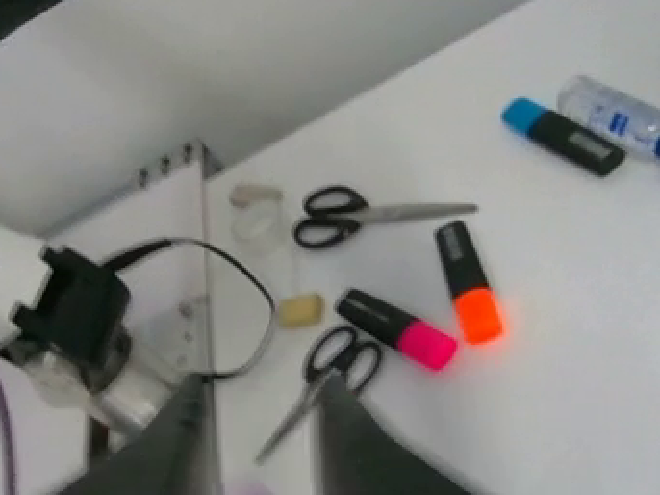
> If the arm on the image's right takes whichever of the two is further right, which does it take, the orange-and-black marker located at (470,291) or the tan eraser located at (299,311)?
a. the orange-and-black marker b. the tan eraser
a
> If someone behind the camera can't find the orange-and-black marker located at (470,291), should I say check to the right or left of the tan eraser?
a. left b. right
b
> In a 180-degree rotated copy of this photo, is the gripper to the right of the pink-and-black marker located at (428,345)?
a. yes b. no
a
